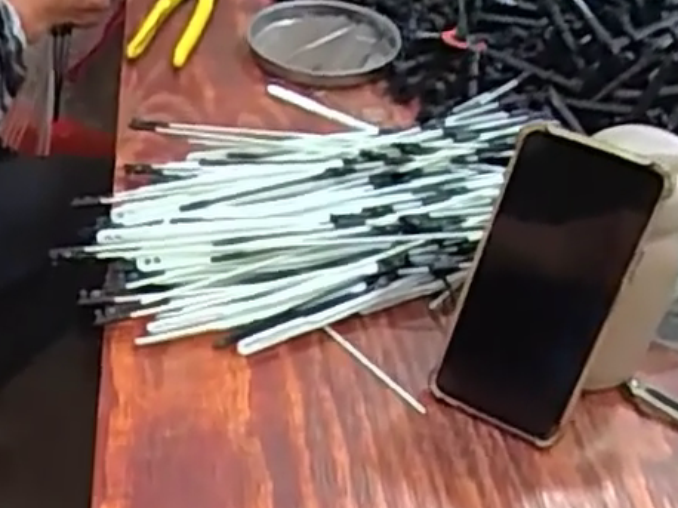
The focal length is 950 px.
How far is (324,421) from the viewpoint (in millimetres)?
527

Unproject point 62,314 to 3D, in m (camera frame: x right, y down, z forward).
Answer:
(-0.266, 0.058, 0.892)

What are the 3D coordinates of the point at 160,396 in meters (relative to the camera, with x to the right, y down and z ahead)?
(-0.101, 0.080, 0.525)

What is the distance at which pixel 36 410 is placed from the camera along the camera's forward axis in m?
1.240

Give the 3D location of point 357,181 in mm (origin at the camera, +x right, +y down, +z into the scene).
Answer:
(11, -48, 643)

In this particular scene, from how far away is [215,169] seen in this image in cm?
65.5

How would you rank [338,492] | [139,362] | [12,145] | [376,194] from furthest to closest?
[12,145]
[376,194]
[139,362]
[338,492]

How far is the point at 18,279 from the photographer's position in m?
0.856

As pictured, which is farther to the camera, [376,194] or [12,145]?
[12,145]

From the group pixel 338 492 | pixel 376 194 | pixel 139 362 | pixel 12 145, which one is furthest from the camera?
pixel 12 145

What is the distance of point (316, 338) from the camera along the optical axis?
1.898ft

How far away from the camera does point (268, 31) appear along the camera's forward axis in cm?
85.4

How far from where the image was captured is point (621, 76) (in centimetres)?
77.2

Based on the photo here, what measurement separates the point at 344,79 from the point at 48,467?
0.711m

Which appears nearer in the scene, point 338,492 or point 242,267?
point 338,492

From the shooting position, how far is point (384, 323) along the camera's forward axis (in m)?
0.596

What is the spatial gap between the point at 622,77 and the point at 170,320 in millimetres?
421

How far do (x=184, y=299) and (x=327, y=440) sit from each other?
0.408ft

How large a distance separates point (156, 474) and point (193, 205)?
0.634 ft

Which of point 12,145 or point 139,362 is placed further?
point 12,145

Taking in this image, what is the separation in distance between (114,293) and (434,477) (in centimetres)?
21.6

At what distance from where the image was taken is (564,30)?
0.826 meters

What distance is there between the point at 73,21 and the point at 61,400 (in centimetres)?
57.9
